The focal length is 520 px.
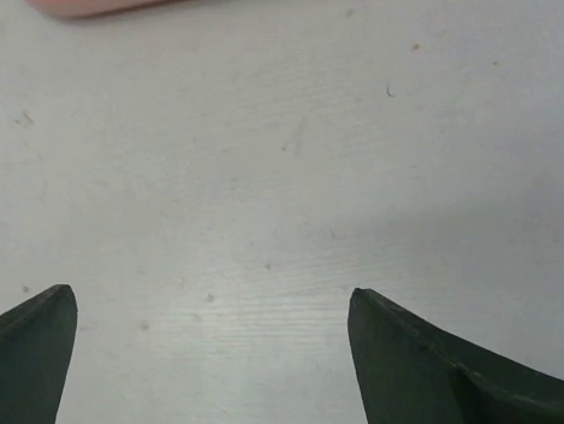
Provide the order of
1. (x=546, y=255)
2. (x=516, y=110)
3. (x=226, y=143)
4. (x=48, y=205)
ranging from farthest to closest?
(x=48, y=205) > (x=226, y=143) > (x=516, y=110) > (x=546, y=255)

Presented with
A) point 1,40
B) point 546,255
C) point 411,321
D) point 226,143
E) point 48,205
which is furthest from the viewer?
point 1,40

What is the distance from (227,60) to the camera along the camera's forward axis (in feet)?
1.09

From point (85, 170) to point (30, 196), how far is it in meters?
0.05

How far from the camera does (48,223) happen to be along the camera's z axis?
1.096ft

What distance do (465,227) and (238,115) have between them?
0.472 ft

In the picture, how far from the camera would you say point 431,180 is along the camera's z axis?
280mm

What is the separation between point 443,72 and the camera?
0.29m

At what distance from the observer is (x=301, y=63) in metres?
0.32

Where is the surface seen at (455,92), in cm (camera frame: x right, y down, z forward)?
(9.0, -6.3, 29.0)

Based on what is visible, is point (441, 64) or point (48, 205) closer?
point (441, 64)

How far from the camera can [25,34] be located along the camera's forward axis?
1.276 feet

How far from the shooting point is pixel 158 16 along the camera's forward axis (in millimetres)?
358

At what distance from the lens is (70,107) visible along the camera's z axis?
357mm

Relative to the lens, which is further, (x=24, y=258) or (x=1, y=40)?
(x=1, y=40)

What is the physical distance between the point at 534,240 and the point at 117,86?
0.27m

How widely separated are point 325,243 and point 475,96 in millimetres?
109

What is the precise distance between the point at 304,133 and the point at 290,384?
0.14 m

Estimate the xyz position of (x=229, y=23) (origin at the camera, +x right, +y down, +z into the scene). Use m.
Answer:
(-0.035, -0.122, 0.341)

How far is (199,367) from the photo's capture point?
0.28m

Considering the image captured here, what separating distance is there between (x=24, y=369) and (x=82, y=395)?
21.5 centimetres

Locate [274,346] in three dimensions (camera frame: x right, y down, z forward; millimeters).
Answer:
(-4, 71, 275)
